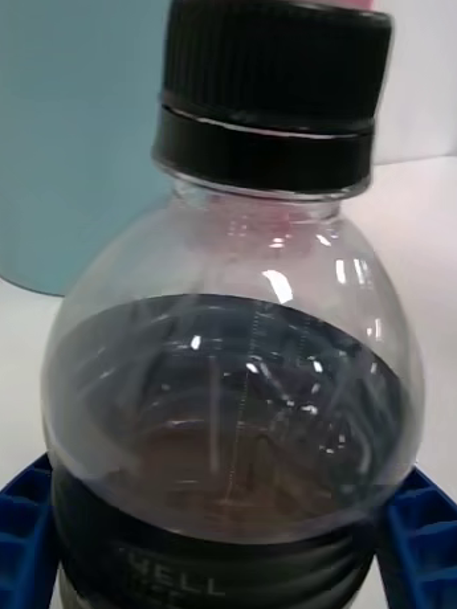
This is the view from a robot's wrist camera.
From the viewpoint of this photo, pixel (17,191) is 31.5 cm away.
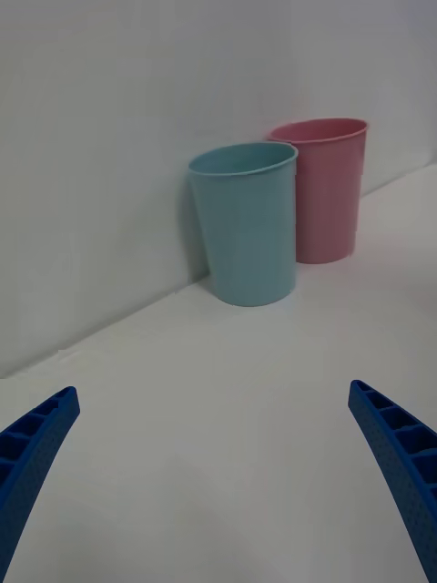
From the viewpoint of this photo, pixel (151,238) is 59.7 cm away.
